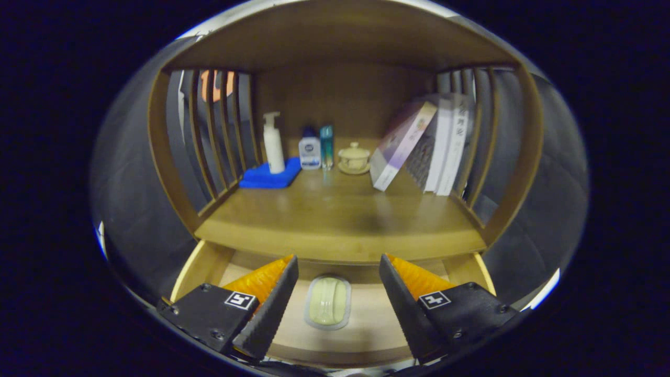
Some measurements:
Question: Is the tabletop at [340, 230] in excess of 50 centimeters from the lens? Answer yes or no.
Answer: no

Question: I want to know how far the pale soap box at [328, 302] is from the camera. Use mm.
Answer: 224 millimeters

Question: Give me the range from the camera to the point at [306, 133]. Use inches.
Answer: 16.7 inches

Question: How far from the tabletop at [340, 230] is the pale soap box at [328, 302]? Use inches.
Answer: 6.0 inches

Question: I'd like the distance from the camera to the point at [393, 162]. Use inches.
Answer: 13.0 inches

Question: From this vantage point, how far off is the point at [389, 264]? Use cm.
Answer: 12.3 centimeters

